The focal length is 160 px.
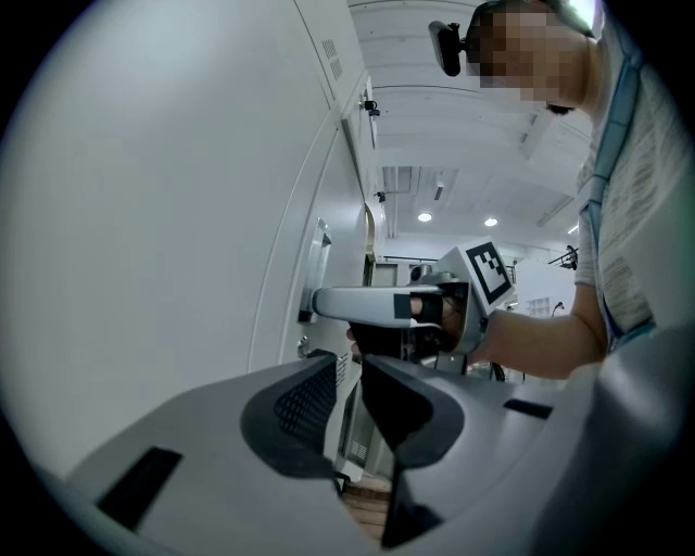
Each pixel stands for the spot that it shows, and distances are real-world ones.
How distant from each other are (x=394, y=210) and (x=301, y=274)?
545.3 cm

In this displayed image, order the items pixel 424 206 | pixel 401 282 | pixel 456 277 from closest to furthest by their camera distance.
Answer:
pixel 456 277 < pixel 401 282 < pixel 424 206

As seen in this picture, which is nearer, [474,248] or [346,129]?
[474,248]

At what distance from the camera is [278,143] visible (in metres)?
0.088

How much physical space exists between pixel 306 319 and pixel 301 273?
42mm

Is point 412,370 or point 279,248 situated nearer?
point 412,370

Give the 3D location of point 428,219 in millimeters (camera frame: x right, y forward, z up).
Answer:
(2764, 5172, 2014)

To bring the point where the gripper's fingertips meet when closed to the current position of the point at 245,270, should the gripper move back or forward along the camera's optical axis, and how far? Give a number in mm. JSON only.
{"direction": "back", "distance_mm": 22}

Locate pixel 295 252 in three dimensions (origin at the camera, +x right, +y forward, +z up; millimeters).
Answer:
(-42, 126, 20)

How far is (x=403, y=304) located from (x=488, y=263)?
9.1 cm

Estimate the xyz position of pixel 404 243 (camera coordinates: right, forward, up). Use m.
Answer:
(2.071, 5.816, 1.266)

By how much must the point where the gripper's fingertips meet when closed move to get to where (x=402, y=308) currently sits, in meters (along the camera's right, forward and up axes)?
(0.031, 0.005, 0.031)

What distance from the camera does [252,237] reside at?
0.083 meters

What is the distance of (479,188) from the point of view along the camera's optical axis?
3530 millimetres

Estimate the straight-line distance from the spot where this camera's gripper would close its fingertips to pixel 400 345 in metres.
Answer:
0.066

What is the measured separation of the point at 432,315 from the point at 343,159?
0.794 feet

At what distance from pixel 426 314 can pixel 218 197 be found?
16.0cm

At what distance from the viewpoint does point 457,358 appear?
122mm

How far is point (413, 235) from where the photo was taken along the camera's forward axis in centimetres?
584.5

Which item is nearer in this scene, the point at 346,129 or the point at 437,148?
the point at 346,129

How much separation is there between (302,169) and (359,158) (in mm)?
243

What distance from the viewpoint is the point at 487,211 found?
13.322 feet

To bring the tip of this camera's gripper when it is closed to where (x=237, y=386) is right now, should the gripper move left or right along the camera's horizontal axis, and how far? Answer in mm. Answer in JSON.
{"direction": "left", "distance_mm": 58}

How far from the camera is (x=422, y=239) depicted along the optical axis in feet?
18.616

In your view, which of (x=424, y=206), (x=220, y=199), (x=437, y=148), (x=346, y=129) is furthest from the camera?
(x=424, y=206)

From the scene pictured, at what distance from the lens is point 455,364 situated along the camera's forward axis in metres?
0.121

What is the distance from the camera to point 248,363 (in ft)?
0.279
